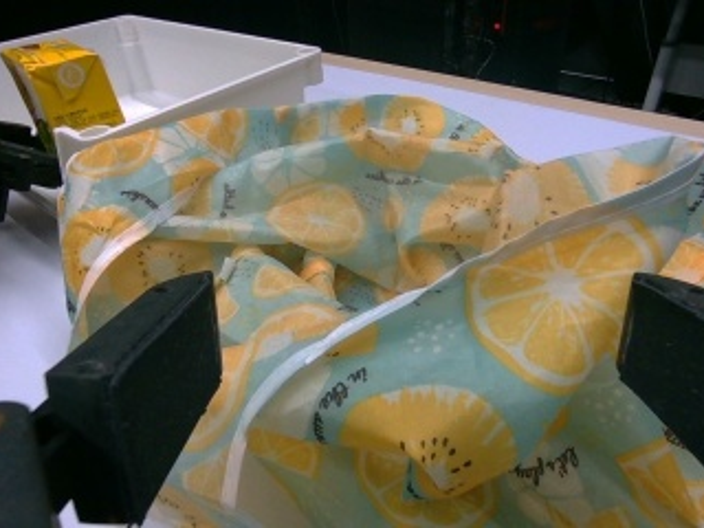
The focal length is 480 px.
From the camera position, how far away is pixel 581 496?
0.154 m

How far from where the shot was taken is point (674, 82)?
140.4 centimetres

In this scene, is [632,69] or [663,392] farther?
[632,69]

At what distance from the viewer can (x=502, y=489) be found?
0.165 metres

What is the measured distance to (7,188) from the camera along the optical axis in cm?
30.2

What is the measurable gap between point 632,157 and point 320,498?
15.5 cm

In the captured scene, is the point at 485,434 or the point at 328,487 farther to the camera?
the point at 328,487

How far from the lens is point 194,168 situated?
0.241 meters

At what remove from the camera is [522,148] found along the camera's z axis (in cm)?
39.2

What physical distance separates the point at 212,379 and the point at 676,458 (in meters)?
0.133

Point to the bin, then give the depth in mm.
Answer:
(240, 56), 428 mm

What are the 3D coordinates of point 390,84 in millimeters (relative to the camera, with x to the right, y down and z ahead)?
(43, -199, 528)

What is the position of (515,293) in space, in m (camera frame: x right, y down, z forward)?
(0.042, 0.008, 0.120)

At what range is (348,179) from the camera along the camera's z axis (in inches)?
10.05

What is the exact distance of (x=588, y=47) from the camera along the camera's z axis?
190.3cm

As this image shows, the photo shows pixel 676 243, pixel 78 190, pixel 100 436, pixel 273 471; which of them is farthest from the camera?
pixel 78 190

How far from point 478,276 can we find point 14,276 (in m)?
0.307

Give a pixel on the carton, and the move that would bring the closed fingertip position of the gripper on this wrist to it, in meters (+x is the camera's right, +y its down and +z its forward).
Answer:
(62,82), offset (-0.200, -0.125, 0.202)

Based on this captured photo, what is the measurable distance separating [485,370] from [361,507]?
8.3 centimetres
